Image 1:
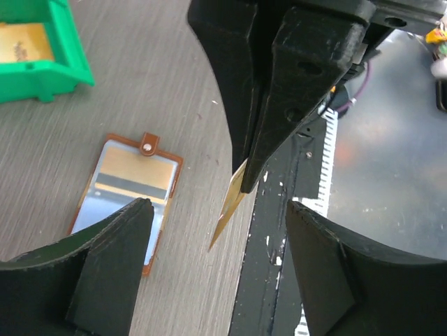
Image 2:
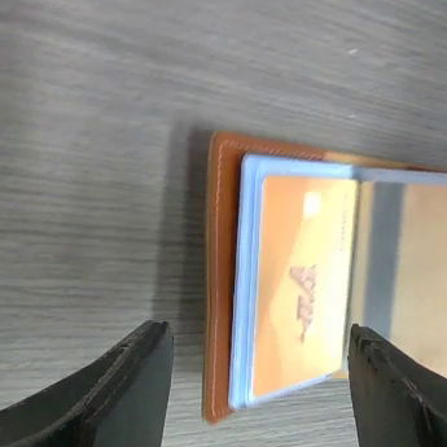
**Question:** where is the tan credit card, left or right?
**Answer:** Right

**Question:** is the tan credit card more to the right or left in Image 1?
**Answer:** Left

